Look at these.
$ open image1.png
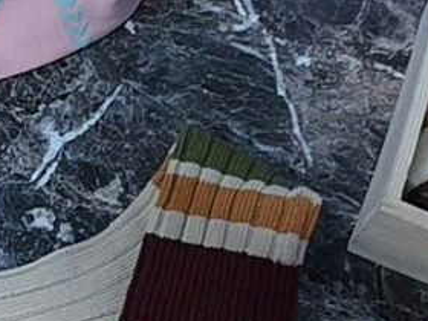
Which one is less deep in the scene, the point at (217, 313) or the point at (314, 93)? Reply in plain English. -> The point at (217, 313).
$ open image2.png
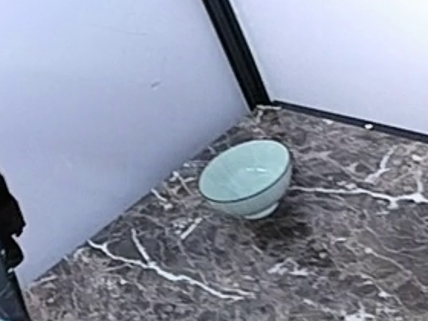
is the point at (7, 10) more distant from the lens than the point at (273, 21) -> No
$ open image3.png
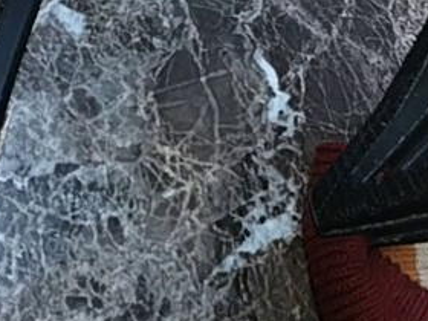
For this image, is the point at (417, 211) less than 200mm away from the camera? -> Yes
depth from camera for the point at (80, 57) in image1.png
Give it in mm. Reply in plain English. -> 282mm.
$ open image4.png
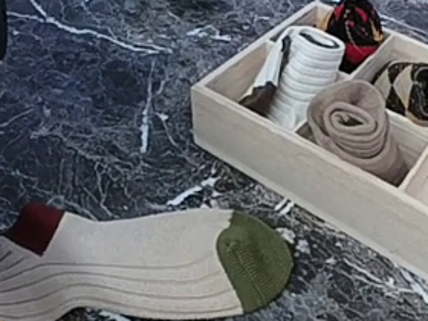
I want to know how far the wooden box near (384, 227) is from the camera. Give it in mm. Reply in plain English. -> 300mm, roughly.
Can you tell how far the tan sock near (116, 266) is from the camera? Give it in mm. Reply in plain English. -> I'd say 314mm.
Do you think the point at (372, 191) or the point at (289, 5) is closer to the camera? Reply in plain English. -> The point at (372, 191) is in front.
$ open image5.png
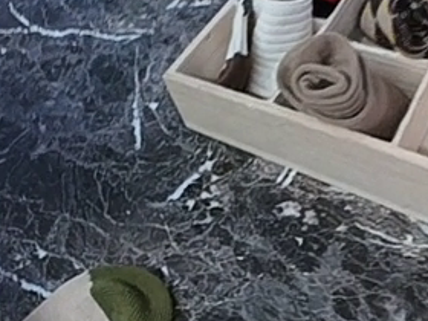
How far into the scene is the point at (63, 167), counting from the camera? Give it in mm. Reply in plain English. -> Depth: 385mm.
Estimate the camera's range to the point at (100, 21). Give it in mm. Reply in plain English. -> Looks like 489mm.
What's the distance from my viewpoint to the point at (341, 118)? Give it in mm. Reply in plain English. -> About 259mm from the camera.
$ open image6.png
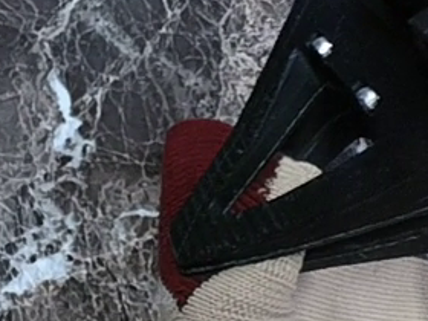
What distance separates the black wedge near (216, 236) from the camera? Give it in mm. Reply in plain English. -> Roughly 126mm.
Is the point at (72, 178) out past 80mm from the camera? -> Yes
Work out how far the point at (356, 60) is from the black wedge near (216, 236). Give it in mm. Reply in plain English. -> 53mm
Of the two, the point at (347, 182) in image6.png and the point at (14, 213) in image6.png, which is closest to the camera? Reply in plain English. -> I'd say the point at (347, 182) in image6.png.
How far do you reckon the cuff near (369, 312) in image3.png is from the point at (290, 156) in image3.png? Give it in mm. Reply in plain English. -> 55mm or so.
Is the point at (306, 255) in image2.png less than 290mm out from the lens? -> No
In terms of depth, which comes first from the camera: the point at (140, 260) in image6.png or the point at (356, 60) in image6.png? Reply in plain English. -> The point at (356, 60) in image6.png is closer to the camera.
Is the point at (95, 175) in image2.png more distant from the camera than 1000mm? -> No
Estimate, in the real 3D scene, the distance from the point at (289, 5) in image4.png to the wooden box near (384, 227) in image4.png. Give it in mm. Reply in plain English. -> Straight line: 311mm.
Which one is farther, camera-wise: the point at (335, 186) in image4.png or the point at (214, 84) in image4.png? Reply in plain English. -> Probably the point at (214, 84) in image4.png.
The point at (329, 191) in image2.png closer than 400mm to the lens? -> No
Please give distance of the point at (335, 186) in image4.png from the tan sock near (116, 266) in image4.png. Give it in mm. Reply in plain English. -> About 141mm.
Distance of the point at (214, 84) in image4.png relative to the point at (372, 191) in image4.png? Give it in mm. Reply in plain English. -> Best guess: 134mm.
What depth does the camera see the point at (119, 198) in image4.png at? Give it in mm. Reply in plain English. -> Around 355mm.
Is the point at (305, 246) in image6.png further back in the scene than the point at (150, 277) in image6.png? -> No
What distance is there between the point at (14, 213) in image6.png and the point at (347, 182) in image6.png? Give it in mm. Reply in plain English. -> Looks like 89mm.
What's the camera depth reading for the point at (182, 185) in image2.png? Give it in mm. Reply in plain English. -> Somewhere near 741mm.
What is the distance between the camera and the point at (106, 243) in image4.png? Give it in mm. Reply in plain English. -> The point at (106, 243) in image4.png sits about 325mm away.
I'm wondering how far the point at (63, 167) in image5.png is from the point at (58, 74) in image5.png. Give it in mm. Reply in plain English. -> Best guess: 113mm.
